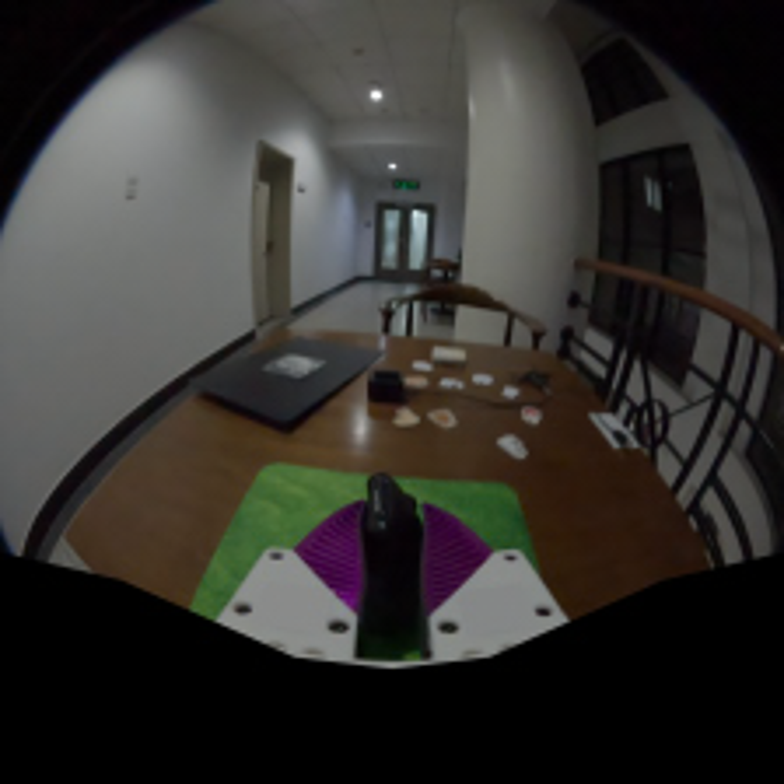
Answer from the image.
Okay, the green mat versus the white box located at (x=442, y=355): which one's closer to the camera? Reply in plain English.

For the green mat versus the white box located at (x=442, y=355), closer to the camera is the green mat.

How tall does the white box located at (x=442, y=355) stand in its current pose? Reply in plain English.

The white box located at (x=442, y=355) stands 0.019 m high.

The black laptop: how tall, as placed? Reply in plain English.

As it sits, the black laptop is 0.015 m tall.

